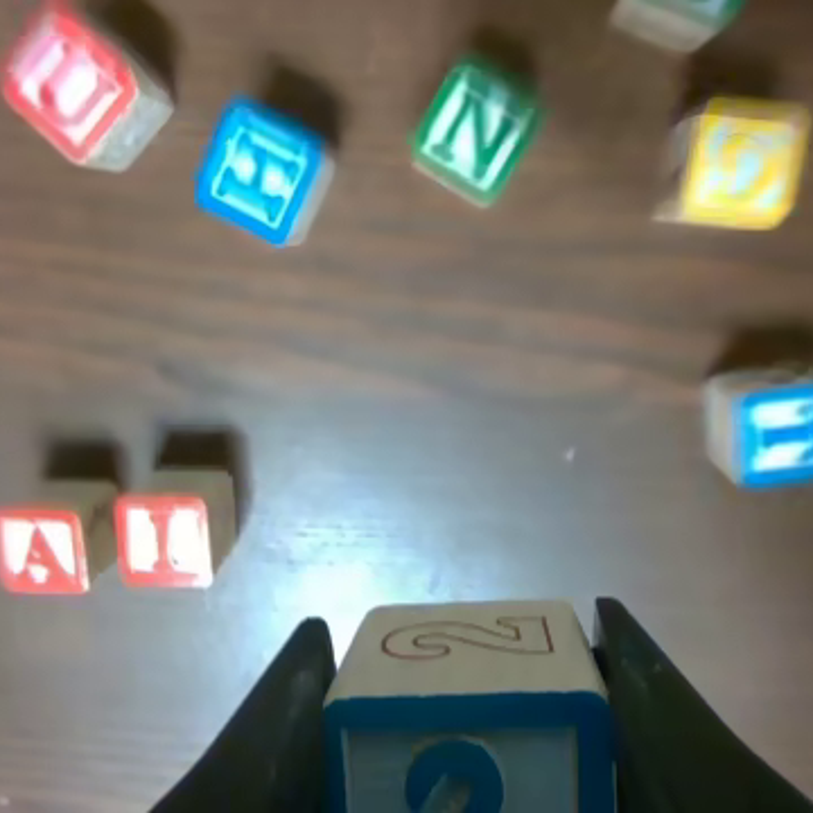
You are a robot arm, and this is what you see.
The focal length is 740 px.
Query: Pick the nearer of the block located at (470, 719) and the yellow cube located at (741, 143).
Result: The block sits closer.
